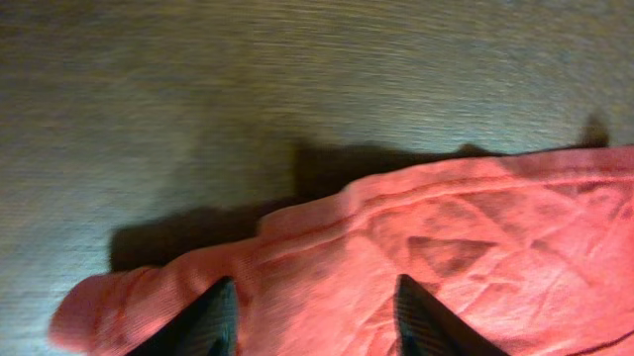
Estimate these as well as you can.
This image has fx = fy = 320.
**Question:** In a straight line, how far is the orange-red fabric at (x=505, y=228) from the fingertips?
**Answer:** Roughly 9.2 centimetres.

